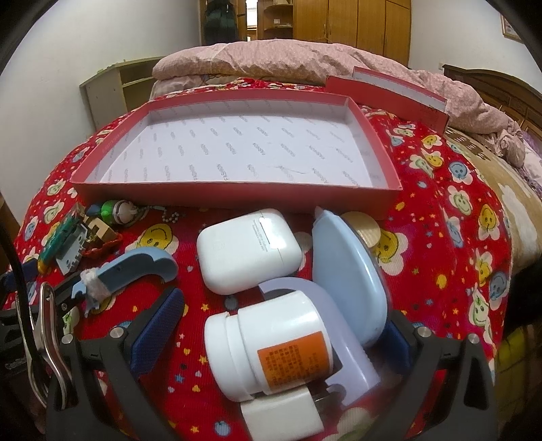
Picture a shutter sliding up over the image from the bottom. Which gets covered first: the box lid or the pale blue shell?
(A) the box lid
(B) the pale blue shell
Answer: (B)
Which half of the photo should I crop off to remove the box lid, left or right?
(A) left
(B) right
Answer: (B)
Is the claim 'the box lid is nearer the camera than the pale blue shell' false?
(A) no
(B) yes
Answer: (B)
